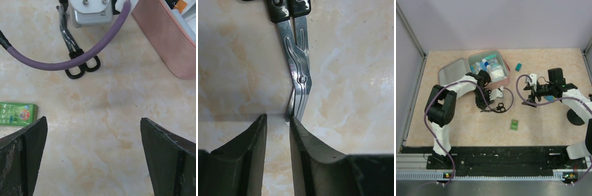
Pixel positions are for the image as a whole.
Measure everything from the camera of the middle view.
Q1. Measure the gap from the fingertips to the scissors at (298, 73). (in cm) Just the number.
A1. 4.4

